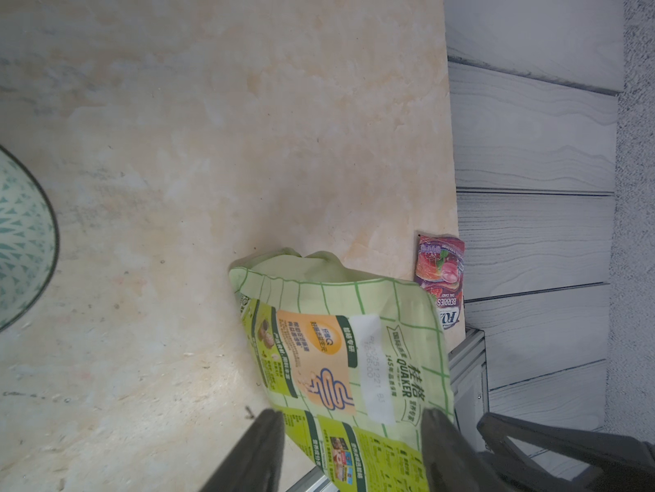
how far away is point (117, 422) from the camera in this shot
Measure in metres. 0.227m.
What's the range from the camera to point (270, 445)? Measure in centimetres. Looks like 7.5cm.
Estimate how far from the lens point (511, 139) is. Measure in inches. Estimated at 17.9in.
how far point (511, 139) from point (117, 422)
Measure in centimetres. About 61.3cm.
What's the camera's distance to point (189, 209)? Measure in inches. Somewhere near 9.9in.
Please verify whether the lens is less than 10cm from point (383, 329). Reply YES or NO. NO
